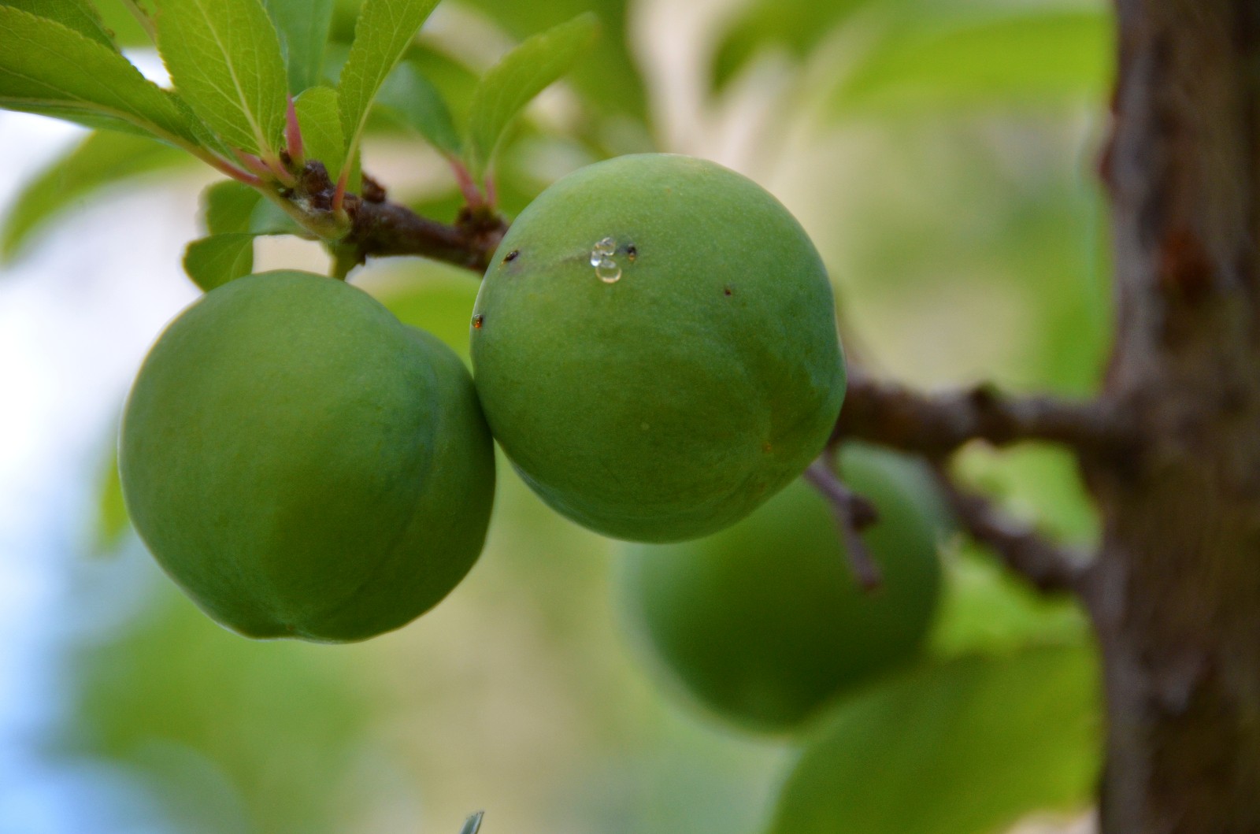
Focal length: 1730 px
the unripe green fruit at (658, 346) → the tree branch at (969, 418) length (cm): 7.5
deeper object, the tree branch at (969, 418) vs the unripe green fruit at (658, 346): tree branch
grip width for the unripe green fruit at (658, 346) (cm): 3.7
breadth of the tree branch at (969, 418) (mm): 7
